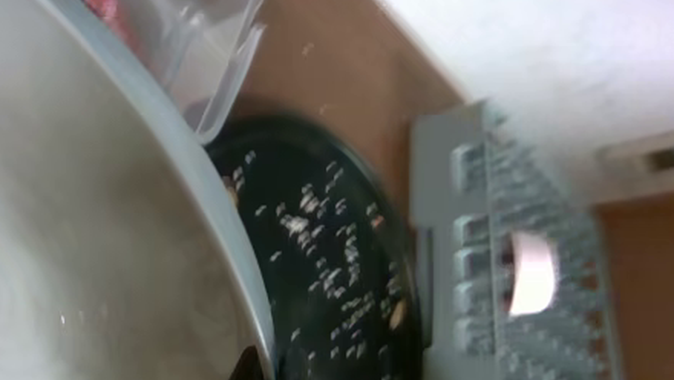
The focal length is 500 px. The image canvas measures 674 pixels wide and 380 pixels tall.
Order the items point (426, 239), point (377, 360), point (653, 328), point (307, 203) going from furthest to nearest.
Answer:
point (653, 328), point (426, 239), point (377, 360), point (307, 203)

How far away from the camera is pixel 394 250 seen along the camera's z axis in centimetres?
58.2

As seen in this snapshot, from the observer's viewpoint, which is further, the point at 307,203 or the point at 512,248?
the point at 512,248

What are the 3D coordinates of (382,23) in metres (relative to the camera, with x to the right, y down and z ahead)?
(0.060, -0.230, 0.703)

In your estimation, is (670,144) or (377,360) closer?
(377,360)

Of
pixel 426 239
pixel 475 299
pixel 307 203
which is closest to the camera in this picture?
pixel 307 203

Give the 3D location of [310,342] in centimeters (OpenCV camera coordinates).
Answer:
(-2.5, 13.7, 44.6)

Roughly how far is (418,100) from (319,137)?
27.9 centimetres

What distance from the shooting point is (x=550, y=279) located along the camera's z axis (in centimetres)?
65.5

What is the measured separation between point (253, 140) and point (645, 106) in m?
0.73

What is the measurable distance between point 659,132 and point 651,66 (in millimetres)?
188

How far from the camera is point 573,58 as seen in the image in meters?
0.80

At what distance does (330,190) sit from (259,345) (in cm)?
43.1

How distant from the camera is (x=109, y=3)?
13.07 inches

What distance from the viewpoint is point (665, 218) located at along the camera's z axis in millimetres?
1032

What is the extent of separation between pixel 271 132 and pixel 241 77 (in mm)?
150

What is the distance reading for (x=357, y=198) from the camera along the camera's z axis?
1.818 ft

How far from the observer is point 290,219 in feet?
1.51

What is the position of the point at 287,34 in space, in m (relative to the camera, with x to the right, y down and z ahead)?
(-0.054, -0.165, 0.526)

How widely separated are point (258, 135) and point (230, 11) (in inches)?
4.76

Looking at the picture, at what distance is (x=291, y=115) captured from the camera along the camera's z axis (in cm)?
47.4

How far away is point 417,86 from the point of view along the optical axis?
2.455ft

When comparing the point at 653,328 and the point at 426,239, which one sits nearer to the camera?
the point at 426,239
